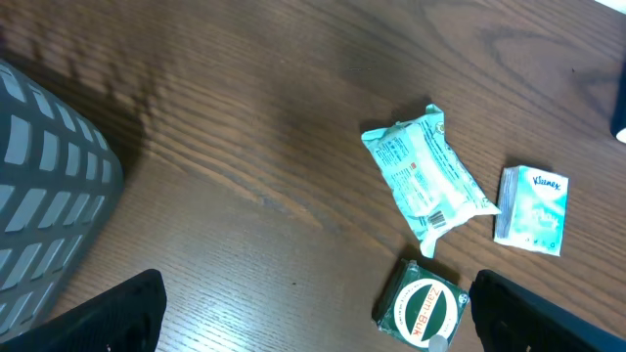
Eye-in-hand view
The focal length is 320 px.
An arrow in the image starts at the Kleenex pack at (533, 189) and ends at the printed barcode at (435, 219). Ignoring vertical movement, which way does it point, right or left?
Left

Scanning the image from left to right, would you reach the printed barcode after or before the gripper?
After

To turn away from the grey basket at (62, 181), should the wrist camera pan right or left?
Right

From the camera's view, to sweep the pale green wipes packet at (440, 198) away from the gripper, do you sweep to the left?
No

